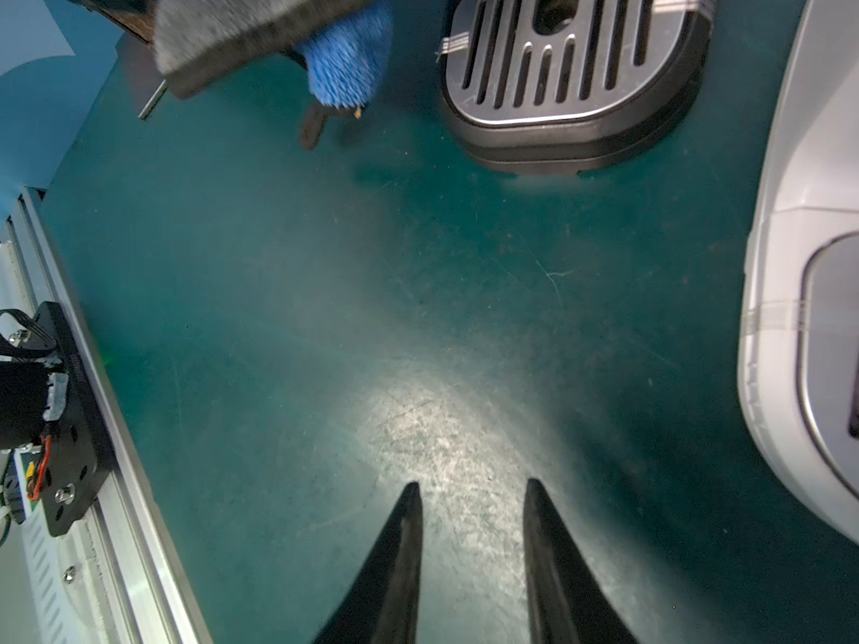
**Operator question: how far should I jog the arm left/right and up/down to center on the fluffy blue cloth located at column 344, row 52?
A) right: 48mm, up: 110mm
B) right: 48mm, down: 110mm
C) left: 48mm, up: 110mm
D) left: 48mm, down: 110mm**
C)

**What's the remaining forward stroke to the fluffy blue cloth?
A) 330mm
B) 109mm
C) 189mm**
B)

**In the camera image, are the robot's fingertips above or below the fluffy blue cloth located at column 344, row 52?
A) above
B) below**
B)

